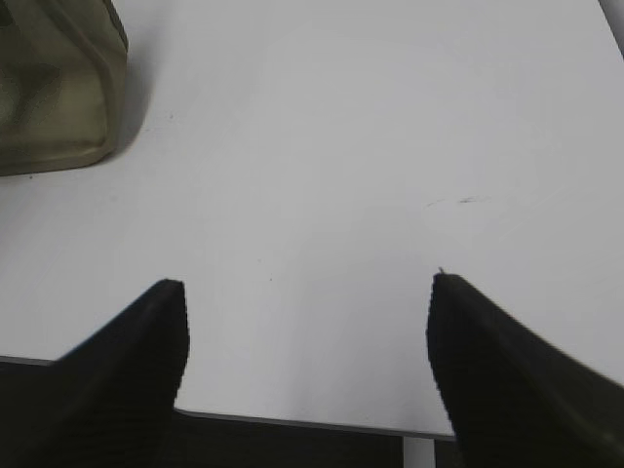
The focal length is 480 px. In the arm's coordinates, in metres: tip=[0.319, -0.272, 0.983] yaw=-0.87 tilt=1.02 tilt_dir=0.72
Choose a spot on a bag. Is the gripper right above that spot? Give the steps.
Bag: pixel (63, 48)
Going straight down, the gripper lands at: (318, 431)
Gap right in the image: about -0.166 m
Gap up in the image: about 0.236 m
Image right, in the arm's axes = (cos(yaw), sin(yaw)) = (cos(-0.87), sin(-0.87)) = (0.645, -0.764)
Image up, in the arm's axes = (-sin(yaw), cos(yaw)) = (0.764, 0.645)
Move = gap right * image right + gap up * image up = -0.166 * (0.645, -0.764) + 0.236 * (0.764, 0.645) = (0.073, 0.279) m
Target = tip + move = (0.319, -0.272) + (0.073, 0.279) = (0.392, 0.007) m
Length of the move = sqrt(0.073^2 + 0.279^2) = 0.288 m
Lined up (within 0.02 m)? 0.288 >= 0.02, so no
